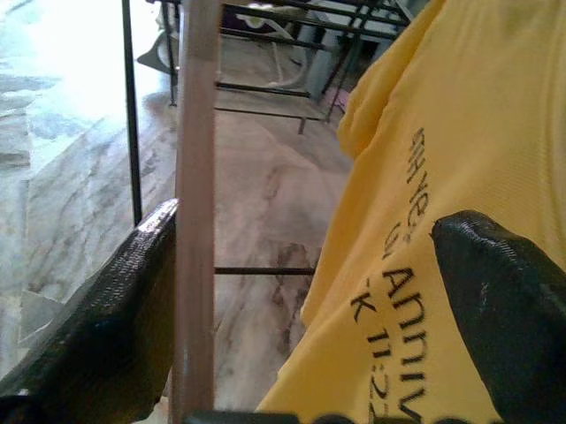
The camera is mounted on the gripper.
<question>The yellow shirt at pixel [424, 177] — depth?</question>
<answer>about 27.2 centimetres</answer>
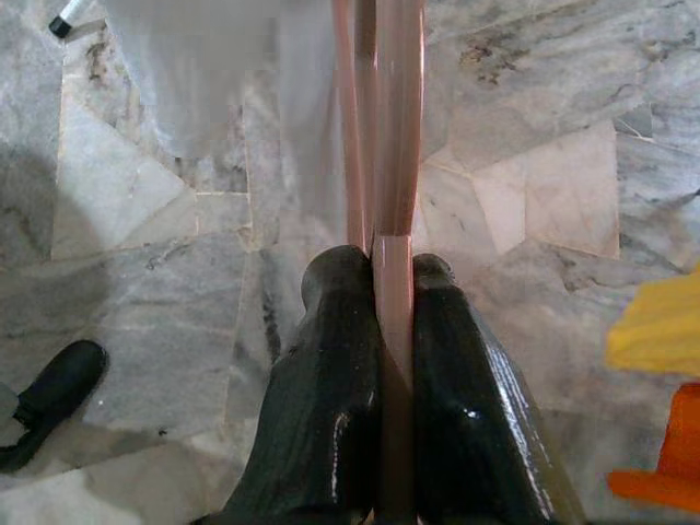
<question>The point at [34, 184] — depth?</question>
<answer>about 71.9 centimetres</answer>
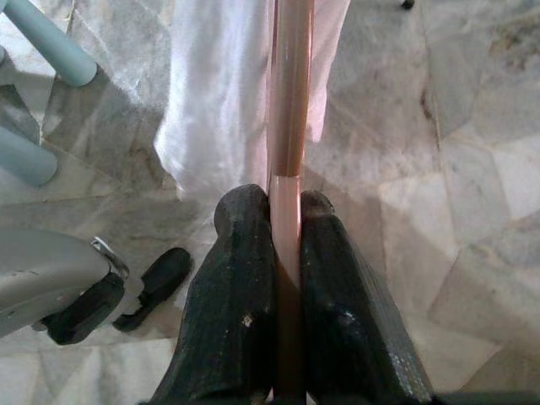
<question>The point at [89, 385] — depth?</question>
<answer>about 66.2 centimetres</answer>
